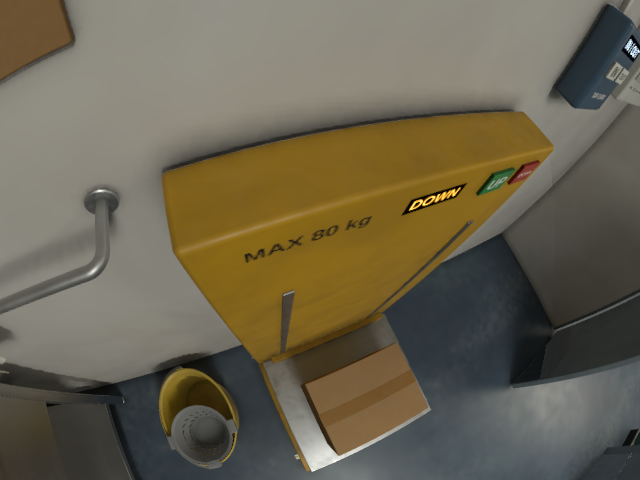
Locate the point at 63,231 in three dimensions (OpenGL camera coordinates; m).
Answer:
(-0.312, 0.010, -0.270)

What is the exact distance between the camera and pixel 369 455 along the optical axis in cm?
108.0

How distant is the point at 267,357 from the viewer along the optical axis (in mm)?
1074

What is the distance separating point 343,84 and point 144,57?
0.198 meters

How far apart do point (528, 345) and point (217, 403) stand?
1721 millimetres

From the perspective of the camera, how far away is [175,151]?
0.270 meters

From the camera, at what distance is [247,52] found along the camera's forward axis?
213 mm

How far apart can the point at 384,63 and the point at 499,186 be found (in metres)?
0.272

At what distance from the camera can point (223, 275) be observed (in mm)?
293

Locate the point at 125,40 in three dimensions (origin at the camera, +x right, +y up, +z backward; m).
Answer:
(-0.143, 0.147, -0.152)

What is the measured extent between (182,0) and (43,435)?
3.264ft

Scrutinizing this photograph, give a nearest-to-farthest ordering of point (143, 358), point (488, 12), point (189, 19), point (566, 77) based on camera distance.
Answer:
point (189, 19)
point (488, 12)
point (566, 77)
point (143, 358)

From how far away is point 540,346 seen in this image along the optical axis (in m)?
1.412

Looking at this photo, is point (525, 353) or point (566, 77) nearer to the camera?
point (566, 77)

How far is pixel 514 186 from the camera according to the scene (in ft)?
1.572

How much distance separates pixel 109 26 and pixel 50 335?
0.662m

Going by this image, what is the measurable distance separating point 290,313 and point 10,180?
0.484 meters

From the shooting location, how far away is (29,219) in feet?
0.737

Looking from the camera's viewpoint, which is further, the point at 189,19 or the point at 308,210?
the point at 308,210

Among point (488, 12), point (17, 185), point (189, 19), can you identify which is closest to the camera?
point (189, 19)

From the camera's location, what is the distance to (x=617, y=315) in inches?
36.85

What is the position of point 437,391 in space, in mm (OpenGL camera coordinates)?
(573, -738, -1251)

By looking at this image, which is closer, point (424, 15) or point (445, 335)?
point (424, 15)
